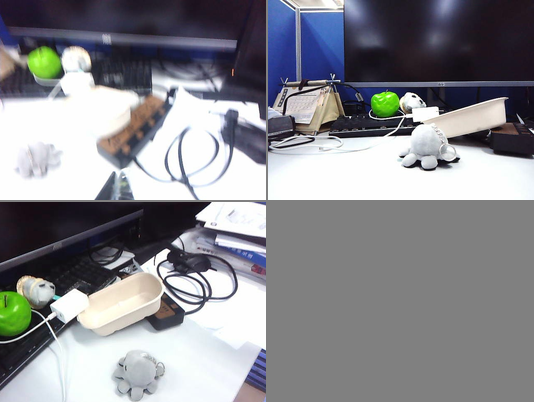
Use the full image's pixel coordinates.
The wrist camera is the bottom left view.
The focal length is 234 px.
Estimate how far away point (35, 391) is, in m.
0.406
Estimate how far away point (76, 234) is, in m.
0.549
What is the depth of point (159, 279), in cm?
49.1
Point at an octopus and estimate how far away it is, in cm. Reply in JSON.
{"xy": [138, 373], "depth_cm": 38.5}
